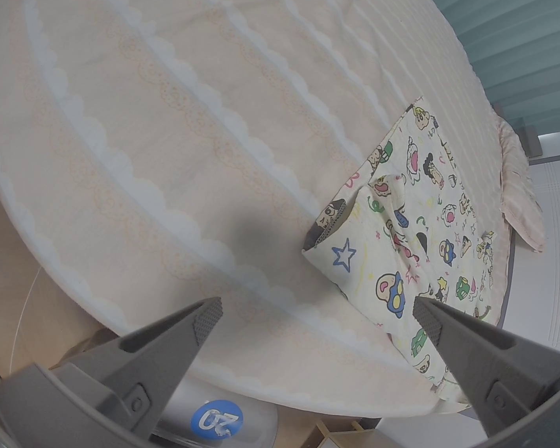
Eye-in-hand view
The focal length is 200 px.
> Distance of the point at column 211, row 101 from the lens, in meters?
0.133 meters
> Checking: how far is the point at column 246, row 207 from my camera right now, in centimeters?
14.6 centimeters
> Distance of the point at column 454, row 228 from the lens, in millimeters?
283 millimeters
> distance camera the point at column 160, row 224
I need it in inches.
4.8 inches
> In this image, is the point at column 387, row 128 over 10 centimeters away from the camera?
yes
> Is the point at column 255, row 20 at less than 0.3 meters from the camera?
yes
